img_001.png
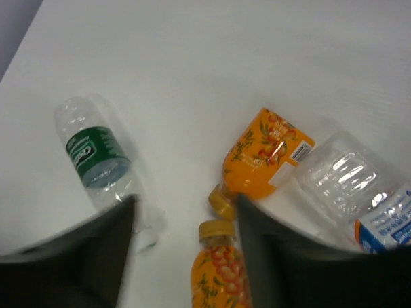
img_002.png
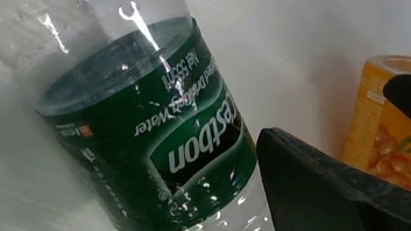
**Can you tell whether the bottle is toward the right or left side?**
left

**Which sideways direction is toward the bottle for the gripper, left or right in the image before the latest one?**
right

